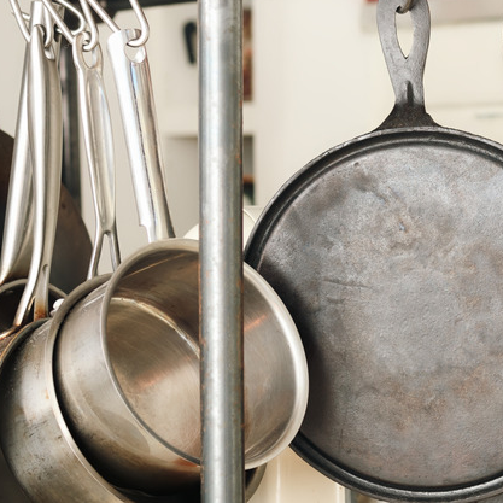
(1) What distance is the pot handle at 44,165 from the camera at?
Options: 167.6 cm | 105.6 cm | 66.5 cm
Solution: 105.6 cm
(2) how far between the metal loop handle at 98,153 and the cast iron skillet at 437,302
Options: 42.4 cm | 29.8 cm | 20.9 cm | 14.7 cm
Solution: 29.8 cm
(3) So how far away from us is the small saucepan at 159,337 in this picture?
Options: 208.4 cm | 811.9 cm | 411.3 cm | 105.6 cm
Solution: 105.6 cm
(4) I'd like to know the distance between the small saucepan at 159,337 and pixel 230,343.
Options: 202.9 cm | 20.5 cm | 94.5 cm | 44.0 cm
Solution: 20.5 cm
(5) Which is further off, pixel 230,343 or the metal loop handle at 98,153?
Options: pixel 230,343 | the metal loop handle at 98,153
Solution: the metal loop handle at 98,153
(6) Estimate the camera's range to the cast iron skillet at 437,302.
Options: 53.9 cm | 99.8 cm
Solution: 99.8 cm
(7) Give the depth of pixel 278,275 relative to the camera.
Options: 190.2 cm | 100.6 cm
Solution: 100.6 cm
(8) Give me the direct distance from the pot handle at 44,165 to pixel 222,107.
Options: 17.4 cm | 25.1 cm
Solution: 25.1 cm
